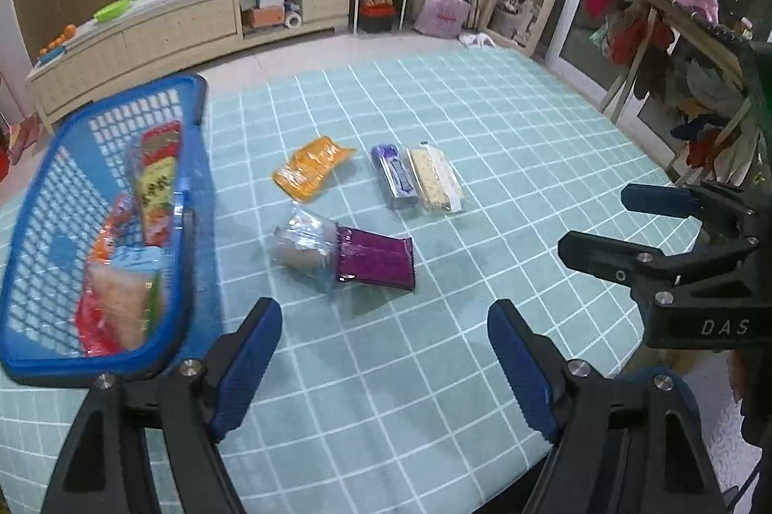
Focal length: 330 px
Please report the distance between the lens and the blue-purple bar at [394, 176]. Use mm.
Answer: ~327 mm
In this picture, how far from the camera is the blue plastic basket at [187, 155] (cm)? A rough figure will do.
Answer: ~18 cm
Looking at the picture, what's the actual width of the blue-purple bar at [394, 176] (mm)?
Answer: ~34 mm
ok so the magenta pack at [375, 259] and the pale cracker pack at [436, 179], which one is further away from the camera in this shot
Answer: the pale cracker pack
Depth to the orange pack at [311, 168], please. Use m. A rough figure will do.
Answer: ~0.34 m
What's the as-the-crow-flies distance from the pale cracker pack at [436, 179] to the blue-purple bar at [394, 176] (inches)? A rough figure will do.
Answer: ~2 in
